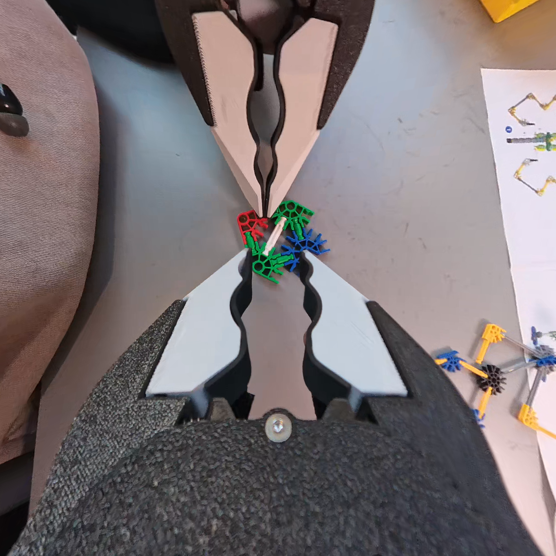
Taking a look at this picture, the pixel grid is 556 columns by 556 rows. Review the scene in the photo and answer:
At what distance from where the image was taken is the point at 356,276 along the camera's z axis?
187 millimetres

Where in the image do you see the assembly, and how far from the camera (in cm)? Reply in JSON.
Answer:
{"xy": [279, 240], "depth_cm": 18.3}

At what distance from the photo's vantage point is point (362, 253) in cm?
19.0

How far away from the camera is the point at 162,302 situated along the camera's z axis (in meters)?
0.17

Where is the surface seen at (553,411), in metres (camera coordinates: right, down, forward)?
(0.230, 0.112, 0.195)

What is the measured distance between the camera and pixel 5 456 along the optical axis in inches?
5.63

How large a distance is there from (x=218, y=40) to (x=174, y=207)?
10.3 centimetres

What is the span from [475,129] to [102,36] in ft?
1.04

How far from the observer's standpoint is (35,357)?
0.454 feet

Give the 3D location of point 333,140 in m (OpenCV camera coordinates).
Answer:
(0.046, -0.115, 0.195)

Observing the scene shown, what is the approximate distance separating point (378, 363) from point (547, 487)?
26.4cm

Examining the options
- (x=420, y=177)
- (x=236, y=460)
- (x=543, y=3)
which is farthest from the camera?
(x=543, y=3)

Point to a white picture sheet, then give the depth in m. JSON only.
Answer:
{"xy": [535, 210], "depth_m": 0.211}

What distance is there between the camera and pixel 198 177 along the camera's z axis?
18.0cm

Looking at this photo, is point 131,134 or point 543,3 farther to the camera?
point 543,3

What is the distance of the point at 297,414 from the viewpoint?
17.3cm

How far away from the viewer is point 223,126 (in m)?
0.12

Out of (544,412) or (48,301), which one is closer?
(48,301)

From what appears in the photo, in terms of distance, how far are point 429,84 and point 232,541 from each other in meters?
0.31
